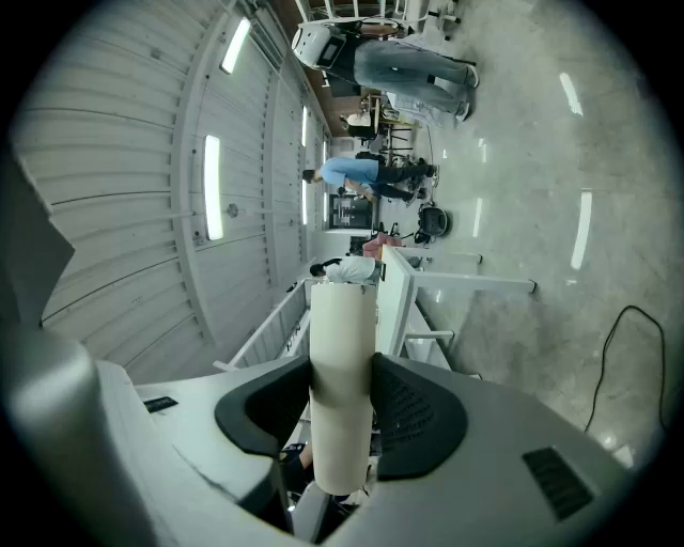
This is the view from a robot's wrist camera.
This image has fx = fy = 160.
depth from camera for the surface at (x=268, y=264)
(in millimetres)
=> 3247
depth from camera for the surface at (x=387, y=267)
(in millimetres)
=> 884
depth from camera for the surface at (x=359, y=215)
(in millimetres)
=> 4951
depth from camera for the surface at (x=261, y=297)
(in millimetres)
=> 3044
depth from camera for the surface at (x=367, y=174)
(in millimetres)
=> 1628
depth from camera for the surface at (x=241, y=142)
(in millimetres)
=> 1900
